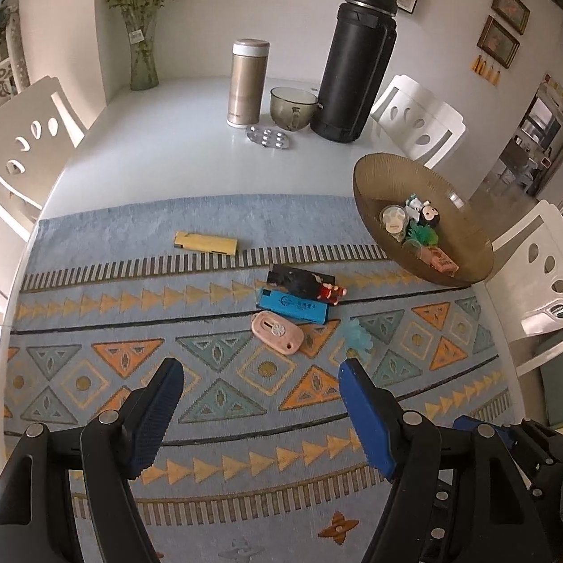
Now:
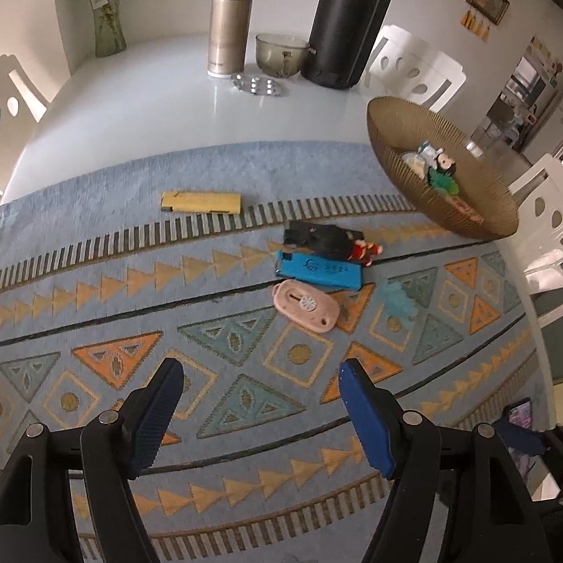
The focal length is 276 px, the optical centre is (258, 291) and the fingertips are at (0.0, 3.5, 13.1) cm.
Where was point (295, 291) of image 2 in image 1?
[268, 320]
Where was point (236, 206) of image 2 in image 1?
[232, 249]
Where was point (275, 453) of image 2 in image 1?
[238, 444]
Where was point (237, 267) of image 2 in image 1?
[227, 298]
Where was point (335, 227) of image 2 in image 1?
[307, 271]
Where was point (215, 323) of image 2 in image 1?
[204, 338]
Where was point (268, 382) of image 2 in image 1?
[239, 388]
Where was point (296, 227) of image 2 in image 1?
[278, 270]
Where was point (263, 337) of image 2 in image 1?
[240, 353]
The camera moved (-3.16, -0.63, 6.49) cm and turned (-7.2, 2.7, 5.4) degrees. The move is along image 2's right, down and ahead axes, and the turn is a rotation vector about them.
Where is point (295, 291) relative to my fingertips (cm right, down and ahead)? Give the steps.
Match in image 1: (268, 320)
Lens distortion: small
With the camera's turn undone = (268, 320) rotated by (7.2, -2.7, -5.4) degrees = (256, 285)
Parallax in x = 256 - 295 = -39 px
Pixels from centre = 256 - 258 = -2 px
Depth = (focal length * move right - pixels from centre * move ahead) / parallax = (276 * (-3.16) - (-2) * 6.49) / (-39) = (-872.16 - (-12.98)) / (-39) = -859.18 / (-39) = 22.0 cm
Right of the camera = (x - centre x) * depth / focal length = (295 - 258) * 22.0 / 276 = 2.9 cm
Down from the camera = (y - centre y) * depth / focal length = (291 - 291) * 22.0 / 276 = 0.0 cm
From the fingertips = (right, down, depth) - fingertips = (2.9, 0.0, 22.0) - (0.0, 3.5, 13.1) = (2.9, -3.5, 8.9) cm
Would the fingertips close on that exact spot? no
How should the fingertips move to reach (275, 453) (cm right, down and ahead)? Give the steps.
Match in image 1: (238, 444)
Lens distortion: noticeable, but triangulation still works here
With the camera's turn undone = (238, 444) rotated by (7.2, -2.7, -5.4) degrees = (239, 404)
Parallax in y = 404 - 453 = -49 px
Pixels from centre = 404 - 291 = 113 px
Depth = (focal length * move down - pixels from centre * move ahead) / parallax = (276 * (-0.63) - 113 * 6.49) / (-49) = (-173.88 - 733.37) / (-49) = -907.25 / (-49) = 18.5 cm
Right of the camera: about 1.3 cm
Down from the camera: about 12.4 cm
From the fingertips = (right, down, depth) - fingertips = (1.3, 12.4, 18.5) - (0.0, 3.5, 13.1) = (1.3, 8.9, 5.4) cm
Would the fingertips close on that exact spot? no
